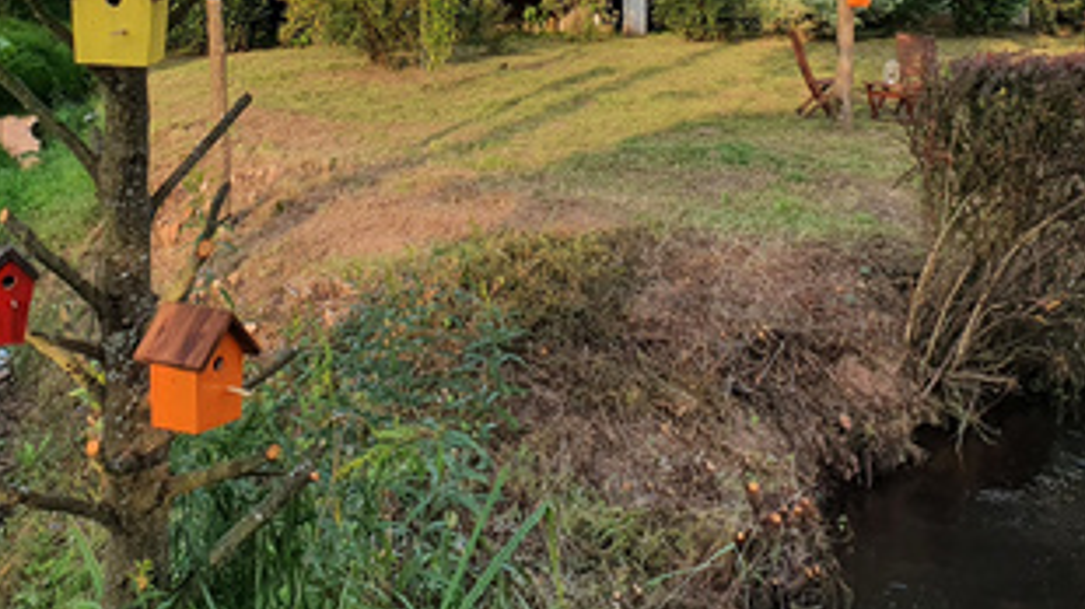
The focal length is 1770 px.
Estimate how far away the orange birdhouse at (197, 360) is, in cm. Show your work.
Edge pixels: (193, 303), (193, 435)
True size: about 30.8 cm
Size in the image = 435 - 303 = 132 px
Depth = focal length * true size / size in the image = 1770 * 30.8 / 132 = 413.0 cm
